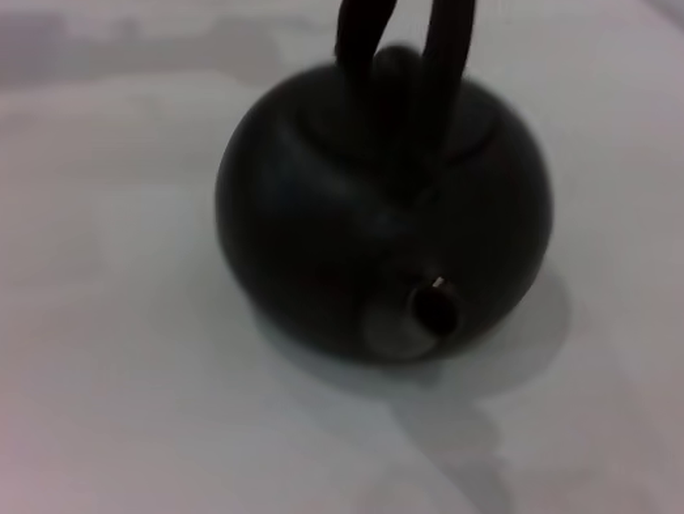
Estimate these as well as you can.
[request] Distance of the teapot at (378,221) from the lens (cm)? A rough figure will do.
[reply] It's roughly 24 cm from the lens.
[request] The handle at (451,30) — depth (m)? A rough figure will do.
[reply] Maybe 0.22 m.
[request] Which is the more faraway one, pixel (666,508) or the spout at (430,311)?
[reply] It's pixel (666,508).
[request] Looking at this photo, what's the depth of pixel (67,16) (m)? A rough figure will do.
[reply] Depth: 0.50 m.
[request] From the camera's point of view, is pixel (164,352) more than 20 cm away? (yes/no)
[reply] yes
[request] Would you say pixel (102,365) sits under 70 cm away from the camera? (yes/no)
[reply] yes
